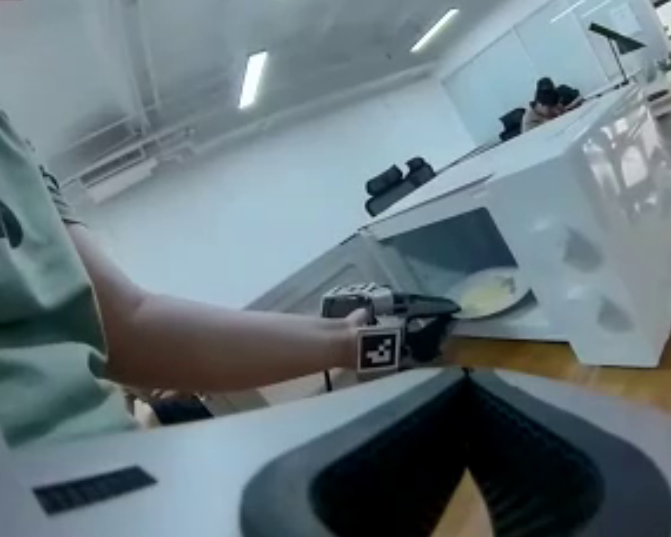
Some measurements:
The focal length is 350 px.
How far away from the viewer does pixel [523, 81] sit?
439.1 centimetres.

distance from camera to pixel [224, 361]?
46.7 centimetres, roughly.

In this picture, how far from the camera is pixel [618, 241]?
Close to 23.0 centimetres.

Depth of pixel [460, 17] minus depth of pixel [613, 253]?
446.1 centimetres.

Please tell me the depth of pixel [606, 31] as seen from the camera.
It's 115.7 centimetres away.

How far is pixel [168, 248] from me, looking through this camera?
About 513.1 centimetres from the camera.

